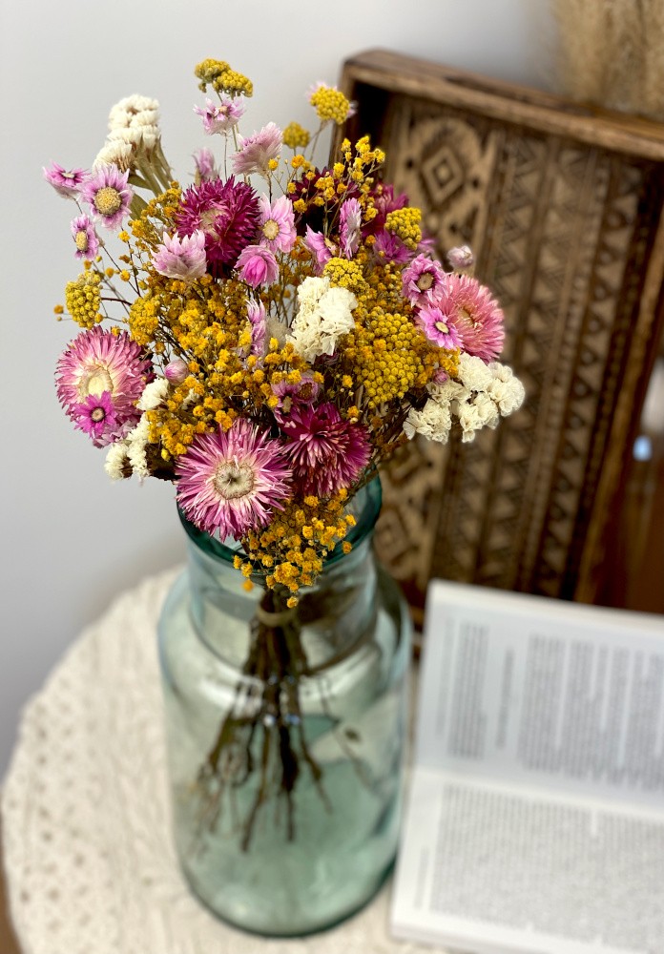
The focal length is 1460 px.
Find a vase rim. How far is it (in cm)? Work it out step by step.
Location: (332, 557)
Endpoints: (195, 544), (378, 513)
Size in the image = sqrt((378 - 195)^2 + (544 - 513)^2) = 186 px
True size: about 9.1 cm
Distance from the camera = focal length * true size / size in the image = 1460 * 9.1 / 186 = 71.4 cm
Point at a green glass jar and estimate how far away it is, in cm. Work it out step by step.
Location: (285, 735)
Endpoints: (281, 933), (365, 487)
Size in the image = sqrt((365 - 281)^2 + (933 - 487)^2) = 454 px
True size: about 25.9 cm
Distance from the camera = focal length * true size / size in the image = 1460 * 25.9 / 454 = 83.3 cm
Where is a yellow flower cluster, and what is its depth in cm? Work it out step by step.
Location: (389, 343)
Endpoints: (378, 265), (397, 399)
Size in the image = sqrt((397 - 378)^2 + (399 - 265)^2) = 135 px
True size: about 5.7 cm
Distance from the camera = focal length * true size / size in the image = 1460 * 5.7 / 135 = 61.6 cm
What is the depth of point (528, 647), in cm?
95.7
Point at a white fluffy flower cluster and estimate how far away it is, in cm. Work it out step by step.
Location: (467, 401)
Endpoints: (404, 431), (517, 378)
Size in the image = sqrt((517 - 404)^2 + (431 - 378)^2) = 125 px
True size: about 5.3 cm
Distance from the camera = focal length * true size / size in the image = 1460 * 5.3 / 125 = 61.9 cm
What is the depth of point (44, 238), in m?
0.723
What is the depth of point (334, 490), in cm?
61.3
